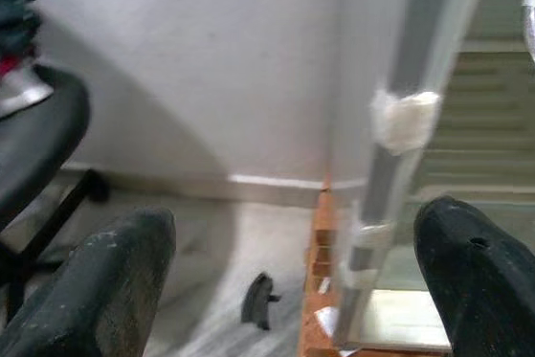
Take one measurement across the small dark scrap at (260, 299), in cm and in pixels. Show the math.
Real span ≈ 11.4 cm
Edge pixels: (253, 323), (269, 275)
Span in pixels = √((269 - 253)² + (323 - 275)²) = 51 px
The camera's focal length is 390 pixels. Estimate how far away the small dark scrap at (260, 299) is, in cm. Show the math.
Distance from the camera = focal length · real span / span in pixels = 390 · 11.4 / 51 = 87.2 cm
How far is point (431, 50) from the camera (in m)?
0.199
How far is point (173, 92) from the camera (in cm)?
81.7
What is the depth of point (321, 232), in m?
0.767
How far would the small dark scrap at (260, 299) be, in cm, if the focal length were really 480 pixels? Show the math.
Distance from the camera = focal length · real span / span in pixels = 480 · 11.4 / 51 = 107.3 cm
